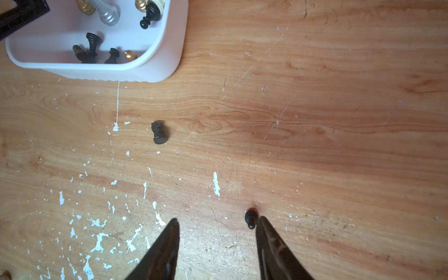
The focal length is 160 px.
To line up with the black pawn, the gripper must shift right.
For the fingertips to be even with the black pawn, the arm must advance 0.06m.
